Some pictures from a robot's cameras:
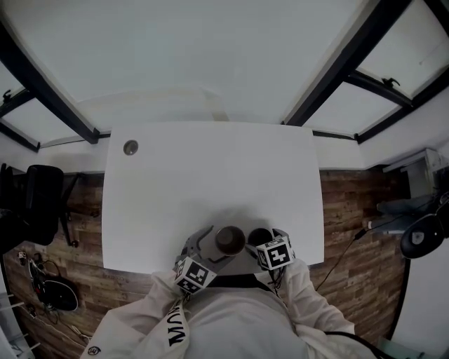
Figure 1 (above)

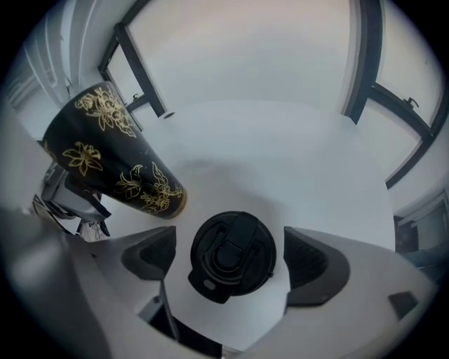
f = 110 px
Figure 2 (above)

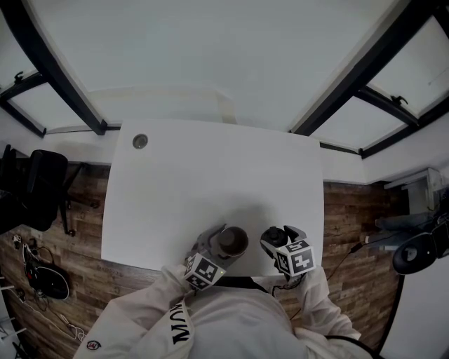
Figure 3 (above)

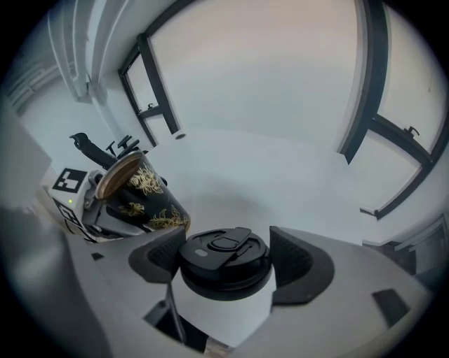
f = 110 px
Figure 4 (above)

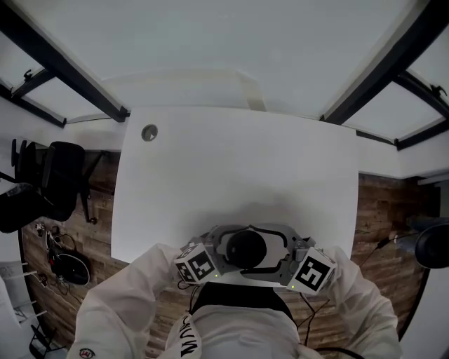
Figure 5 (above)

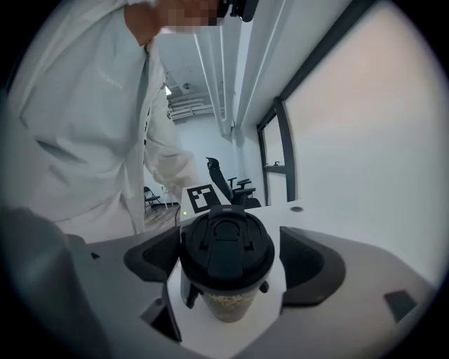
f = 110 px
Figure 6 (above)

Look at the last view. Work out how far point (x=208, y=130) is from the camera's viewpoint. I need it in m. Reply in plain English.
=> The distance from the camera to point (x=208, y=130) is 2.976 meters.
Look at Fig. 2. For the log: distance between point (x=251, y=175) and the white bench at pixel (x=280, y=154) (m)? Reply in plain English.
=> The direct distance between point (x=251, y=175) and the white bench at pixel (x=280, y=154) works out to 0.076 meters.
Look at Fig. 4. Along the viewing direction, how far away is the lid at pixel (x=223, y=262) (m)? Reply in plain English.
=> The lid at pixel (x=223, y=262) is at a depth of 0.060 meters.
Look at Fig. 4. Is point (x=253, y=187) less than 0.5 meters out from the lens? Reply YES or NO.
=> YES
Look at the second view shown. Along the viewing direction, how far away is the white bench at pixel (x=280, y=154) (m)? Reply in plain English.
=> The photo places the white bench at pixel (x=280, y=154) at a depth of 0.188 meters.
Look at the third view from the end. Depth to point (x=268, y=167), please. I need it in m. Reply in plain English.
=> The z-distance from the camera to point (x=268, y=167) is 0.310 meters.
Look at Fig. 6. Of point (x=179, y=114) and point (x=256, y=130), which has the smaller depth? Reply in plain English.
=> When point (x=179, y=114) and point (x=256, y=130) are compared by distance to the camera, the closer is point (x=256, y=130).
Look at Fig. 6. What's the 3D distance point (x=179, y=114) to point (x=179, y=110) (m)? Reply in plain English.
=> Point (x=179, y=114) and point (x=179, y=110) sit about 0.147 meters from each other.
